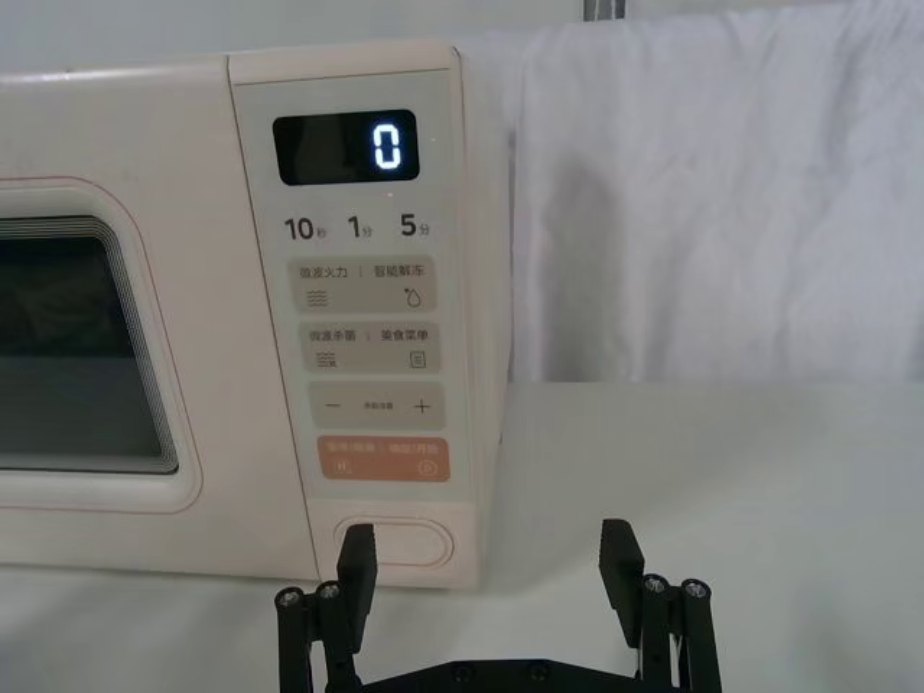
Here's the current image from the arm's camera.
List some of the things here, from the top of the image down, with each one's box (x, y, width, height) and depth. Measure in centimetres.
1. white cloth curtain: [463, 0, 461, 381]; 52.4 cm
2. white microwave oven: [0, 42, 511, 544]; 23.3 cm

